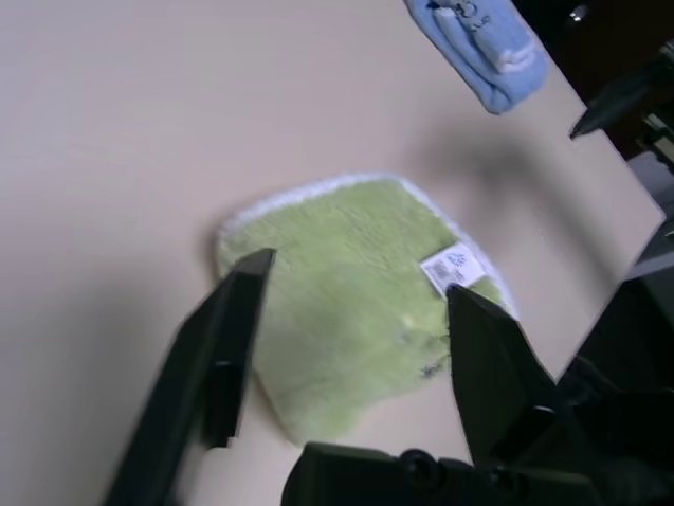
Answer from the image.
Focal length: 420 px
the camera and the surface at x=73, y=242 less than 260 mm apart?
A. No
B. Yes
B. Yes
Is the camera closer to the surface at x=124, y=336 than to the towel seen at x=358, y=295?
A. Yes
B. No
A. Yes
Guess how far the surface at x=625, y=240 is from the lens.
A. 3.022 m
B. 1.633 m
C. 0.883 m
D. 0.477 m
D. 0.477 m
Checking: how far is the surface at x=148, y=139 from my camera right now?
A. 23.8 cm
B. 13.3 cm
A. 23.8 cm
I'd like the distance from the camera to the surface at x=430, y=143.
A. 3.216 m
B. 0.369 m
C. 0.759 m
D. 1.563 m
B. 0.369 m
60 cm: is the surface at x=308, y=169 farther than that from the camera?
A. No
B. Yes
A. No
